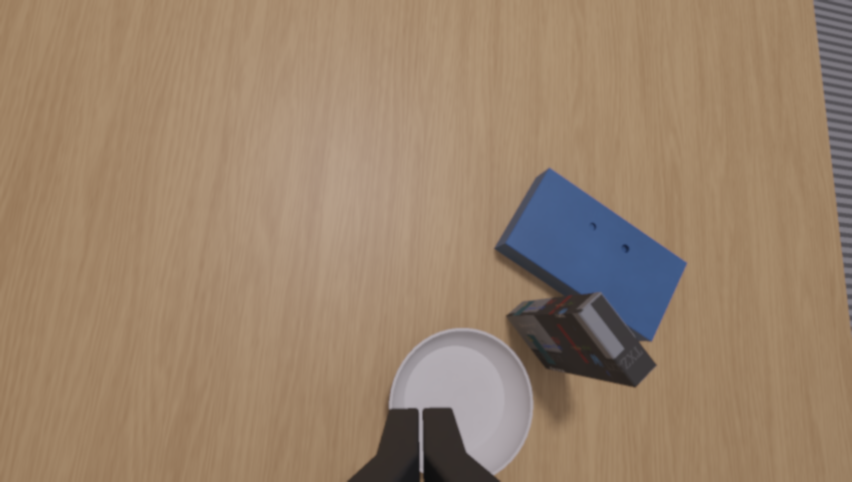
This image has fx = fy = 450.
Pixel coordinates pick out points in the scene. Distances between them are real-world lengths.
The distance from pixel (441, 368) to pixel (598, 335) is 12.3 cm.
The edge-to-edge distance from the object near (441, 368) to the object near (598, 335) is 1.8 cm.
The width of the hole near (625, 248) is 0.7 cm.
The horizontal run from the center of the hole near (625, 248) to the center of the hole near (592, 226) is 3.1 cm.
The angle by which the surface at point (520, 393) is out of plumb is 27°.
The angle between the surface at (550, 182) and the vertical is 90°.
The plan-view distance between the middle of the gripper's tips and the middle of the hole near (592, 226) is 19.4 cm.
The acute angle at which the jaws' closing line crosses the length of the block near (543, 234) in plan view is 33°.
